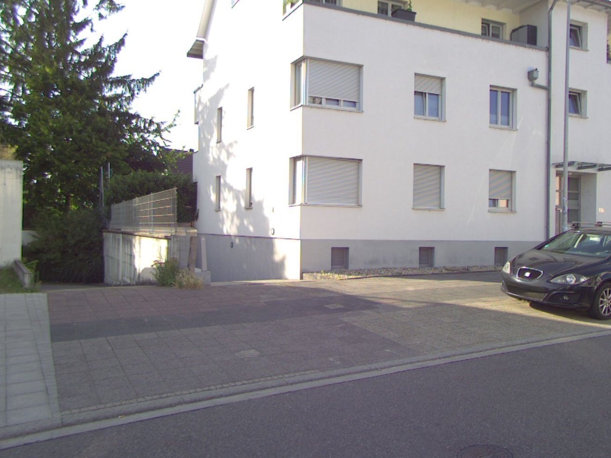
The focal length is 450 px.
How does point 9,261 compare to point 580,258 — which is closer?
point 580,258

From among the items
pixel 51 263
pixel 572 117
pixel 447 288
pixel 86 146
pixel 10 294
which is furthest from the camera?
pixel 86 146

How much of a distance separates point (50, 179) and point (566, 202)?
23.3 m

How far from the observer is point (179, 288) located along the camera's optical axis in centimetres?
891

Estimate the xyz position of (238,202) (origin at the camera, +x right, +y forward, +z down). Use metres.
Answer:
(-2.49, 16.67, -0.95)

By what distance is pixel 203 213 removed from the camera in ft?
65.9

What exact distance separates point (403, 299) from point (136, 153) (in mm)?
27538

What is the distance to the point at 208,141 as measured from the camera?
19595mm

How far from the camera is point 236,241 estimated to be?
16.7 meters

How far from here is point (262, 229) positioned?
585 inches

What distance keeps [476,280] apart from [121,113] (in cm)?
2374

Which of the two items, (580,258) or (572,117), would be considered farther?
(572,117)

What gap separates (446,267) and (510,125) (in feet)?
19.2

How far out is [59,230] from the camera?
21701 mm

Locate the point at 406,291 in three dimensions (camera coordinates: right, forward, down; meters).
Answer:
(1.99, 9.08, 1.19)

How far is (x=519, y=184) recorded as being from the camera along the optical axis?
1606 centimetres

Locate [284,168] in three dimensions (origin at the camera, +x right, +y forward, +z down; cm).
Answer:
(-63, 1358, -175)

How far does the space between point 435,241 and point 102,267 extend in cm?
1492

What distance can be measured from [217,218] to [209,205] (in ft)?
3.70

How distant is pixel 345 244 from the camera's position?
44.7 ft

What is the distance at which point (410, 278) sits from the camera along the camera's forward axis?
11096 millimetres

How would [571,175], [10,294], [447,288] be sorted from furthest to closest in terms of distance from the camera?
[571,175] → [447,288] → [10,294]

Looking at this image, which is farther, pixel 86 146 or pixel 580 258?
pixel 86 146
